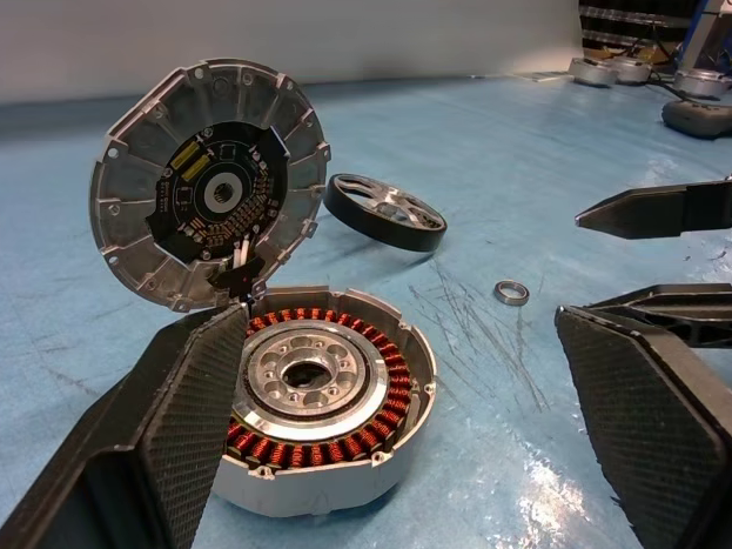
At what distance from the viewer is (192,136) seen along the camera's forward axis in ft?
0.484

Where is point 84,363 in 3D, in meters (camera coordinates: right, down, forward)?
(-0.124, 0.039, 0.201)

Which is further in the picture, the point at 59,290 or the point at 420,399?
the point at 59,290

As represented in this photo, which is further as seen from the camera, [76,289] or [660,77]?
[660,77]

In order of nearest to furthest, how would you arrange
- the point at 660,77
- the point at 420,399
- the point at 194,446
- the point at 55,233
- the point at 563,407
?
the point at 194,446 → the point at 420,399 → the point at 563,407 → the point at 55,233 → the point at 660,77

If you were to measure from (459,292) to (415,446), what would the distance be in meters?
0.138

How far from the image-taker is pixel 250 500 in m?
0.138

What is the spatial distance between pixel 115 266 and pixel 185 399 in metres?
0.092

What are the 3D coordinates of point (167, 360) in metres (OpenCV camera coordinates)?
(-0.032, 0.014, 0.073)

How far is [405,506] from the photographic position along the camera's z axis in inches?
6.27

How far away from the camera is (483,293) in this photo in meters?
0.279

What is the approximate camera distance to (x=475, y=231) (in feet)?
1.151

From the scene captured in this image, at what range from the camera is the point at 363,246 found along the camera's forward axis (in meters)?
0.310

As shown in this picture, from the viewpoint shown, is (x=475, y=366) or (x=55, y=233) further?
(x=55, y=233)

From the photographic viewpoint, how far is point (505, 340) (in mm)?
242

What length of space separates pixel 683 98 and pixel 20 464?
3.794 ft

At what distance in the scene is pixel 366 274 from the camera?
284mm

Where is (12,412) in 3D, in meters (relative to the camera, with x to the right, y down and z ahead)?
(-0.137, 0.054, 0.176)

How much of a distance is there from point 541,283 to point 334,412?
191 millimetres

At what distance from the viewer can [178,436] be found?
2.69 inches

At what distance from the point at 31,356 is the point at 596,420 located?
8.78 inches

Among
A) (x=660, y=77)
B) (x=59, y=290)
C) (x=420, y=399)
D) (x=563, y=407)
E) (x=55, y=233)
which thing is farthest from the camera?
(x=660, y=77)
